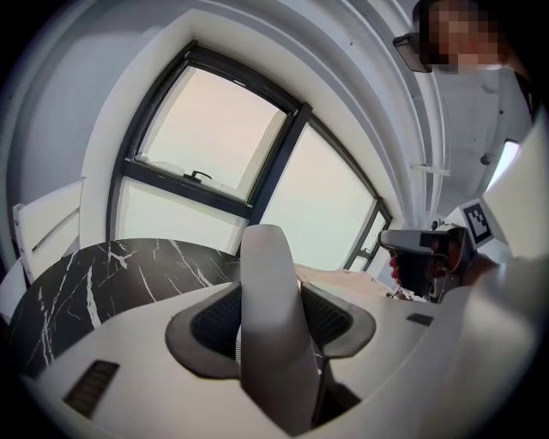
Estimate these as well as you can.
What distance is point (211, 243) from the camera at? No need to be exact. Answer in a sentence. I'd estimate 3 feet.
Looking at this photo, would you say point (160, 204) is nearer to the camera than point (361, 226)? yes
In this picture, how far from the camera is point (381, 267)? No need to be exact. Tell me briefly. About 6 feet.
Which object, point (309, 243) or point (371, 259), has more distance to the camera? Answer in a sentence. That would be point (371, 259).
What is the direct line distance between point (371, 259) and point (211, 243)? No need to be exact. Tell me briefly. About 8 feet.
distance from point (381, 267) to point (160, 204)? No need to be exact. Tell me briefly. 9 feet
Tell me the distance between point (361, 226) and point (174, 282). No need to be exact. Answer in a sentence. The distance is about 7 feet.
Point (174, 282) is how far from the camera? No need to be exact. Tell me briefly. Roughly 1 foot from the viewpoint.
